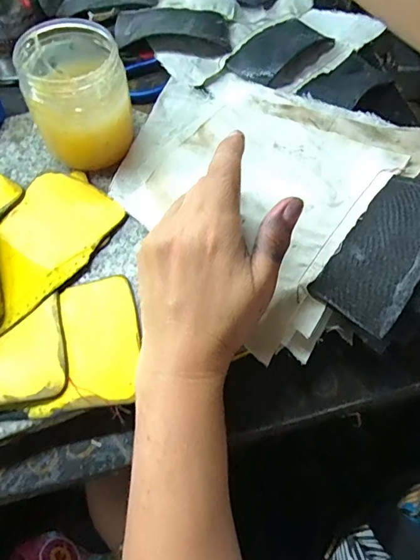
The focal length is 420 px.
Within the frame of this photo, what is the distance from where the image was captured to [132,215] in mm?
327

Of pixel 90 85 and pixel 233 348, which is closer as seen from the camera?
pixel 233 348

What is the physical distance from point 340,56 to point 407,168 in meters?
0.193

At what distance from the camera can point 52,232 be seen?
12.31 inches

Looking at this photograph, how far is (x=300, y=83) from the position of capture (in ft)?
1.367

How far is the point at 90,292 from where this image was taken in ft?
0.983

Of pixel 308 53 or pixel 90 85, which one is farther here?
pixel 308 53

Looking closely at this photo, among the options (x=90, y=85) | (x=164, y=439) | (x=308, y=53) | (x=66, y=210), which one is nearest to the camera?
(x=164, y=439)

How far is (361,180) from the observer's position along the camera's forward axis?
314 millimetres

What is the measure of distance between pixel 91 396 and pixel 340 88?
352mm

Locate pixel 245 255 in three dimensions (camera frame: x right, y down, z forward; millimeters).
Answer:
(20, -14, 237)

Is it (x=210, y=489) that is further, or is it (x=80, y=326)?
(x=80, y=326)

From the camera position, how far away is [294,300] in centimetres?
27.9

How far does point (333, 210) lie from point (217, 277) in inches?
4.69

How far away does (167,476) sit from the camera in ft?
0.742

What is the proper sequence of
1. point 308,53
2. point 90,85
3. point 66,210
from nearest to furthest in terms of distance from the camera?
point 90,85, point 66,210, point 308,53

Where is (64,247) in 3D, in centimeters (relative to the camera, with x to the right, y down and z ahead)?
(-10.7, -2.4, 30.8)

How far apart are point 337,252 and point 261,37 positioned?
28.1 cm

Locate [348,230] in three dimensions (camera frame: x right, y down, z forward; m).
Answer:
(0.095, -0.034, 0.289)

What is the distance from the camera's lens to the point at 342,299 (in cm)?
26.7

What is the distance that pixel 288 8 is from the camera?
0.469 metres

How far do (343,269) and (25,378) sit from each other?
0.216m

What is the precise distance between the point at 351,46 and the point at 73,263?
1.199ft
